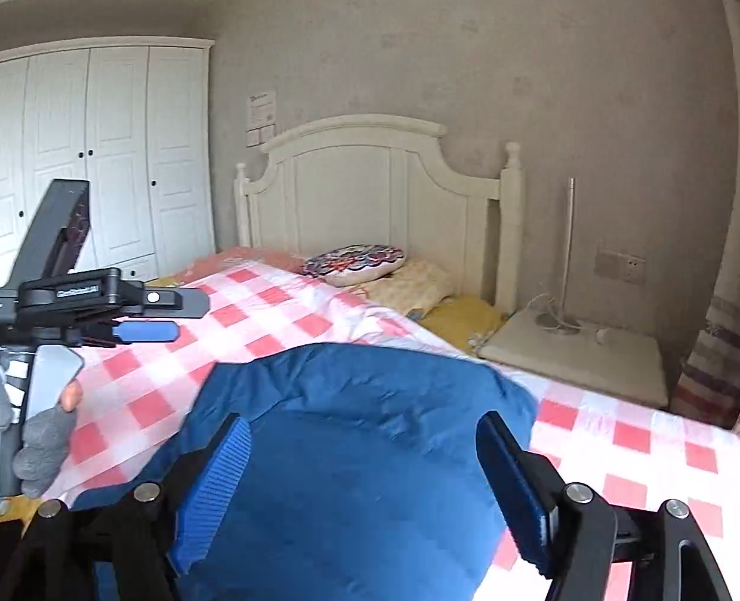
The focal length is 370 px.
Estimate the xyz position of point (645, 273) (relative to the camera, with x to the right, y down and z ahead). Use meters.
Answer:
(0.888, -0.102, 0.942)

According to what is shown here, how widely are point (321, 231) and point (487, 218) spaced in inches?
31.44

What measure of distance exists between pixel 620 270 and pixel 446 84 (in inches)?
35.15

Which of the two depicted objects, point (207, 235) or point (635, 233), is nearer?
point (635, 233)

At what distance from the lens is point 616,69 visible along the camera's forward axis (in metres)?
0.799

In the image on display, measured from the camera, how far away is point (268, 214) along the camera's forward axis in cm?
191.4

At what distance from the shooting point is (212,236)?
92.43 inches

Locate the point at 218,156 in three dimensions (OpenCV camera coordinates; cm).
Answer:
(-99.5, -96.6, 216.1)

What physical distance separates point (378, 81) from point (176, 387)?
1393mm

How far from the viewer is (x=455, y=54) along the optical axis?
1118 mm

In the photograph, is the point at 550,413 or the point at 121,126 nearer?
the point at 550,413

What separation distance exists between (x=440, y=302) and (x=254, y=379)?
97.9 centimetres

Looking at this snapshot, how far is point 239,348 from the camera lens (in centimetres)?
58.4

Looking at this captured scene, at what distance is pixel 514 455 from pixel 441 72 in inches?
56.32

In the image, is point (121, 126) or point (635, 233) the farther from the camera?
point (121, 126)

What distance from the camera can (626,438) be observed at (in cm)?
37.0

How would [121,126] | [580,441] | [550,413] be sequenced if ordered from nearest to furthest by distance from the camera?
[580,441], [550,413], [121,126]

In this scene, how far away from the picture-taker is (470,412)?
30.6 cm

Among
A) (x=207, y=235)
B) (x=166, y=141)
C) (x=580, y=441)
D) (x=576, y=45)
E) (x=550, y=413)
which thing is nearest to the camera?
(x=580, y=441)

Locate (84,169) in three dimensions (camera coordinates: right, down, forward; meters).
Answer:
(-1.595, -0.775, 1.514)

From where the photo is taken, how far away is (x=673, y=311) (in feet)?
2.939

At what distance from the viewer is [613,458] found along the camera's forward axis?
1.127 feet

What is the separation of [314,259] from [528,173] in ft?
2.674
